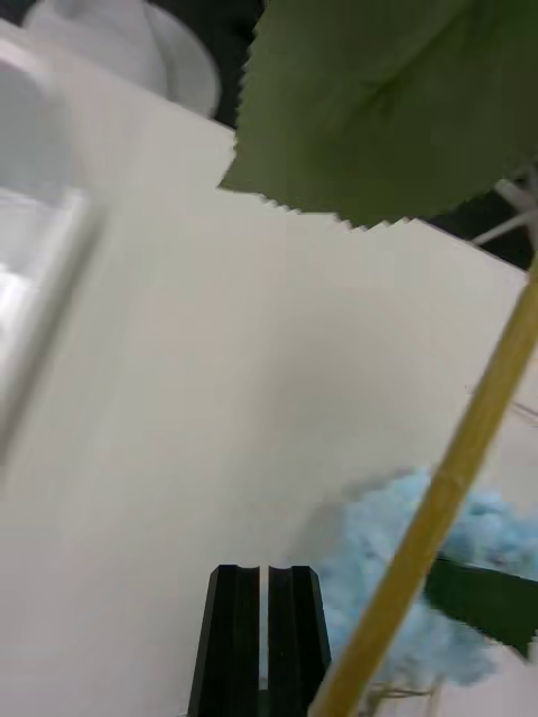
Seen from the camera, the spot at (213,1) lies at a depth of 1.538 m.
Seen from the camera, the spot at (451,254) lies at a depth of 0.512 m.
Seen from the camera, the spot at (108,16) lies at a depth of 1.281 m.
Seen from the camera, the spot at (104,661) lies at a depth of 0.283 m.
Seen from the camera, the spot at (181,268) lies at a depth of 0.383 m.
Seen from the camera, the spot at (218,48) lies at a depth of 1.494 m.
